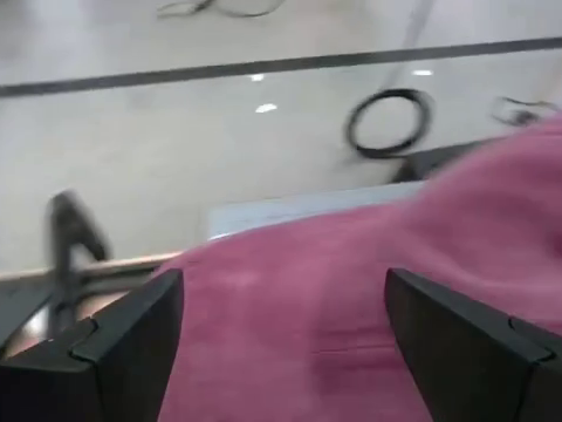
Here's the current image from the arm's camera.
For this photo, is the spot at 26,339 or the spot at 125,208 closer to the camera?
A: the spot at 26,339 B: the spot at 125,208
A
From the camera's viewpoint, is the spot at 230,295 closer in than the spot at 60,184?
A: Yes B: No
A
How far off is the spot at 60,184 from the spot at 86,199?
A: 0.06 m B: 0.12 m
B
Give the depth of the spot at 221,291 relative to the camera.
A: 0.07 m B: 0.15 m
B
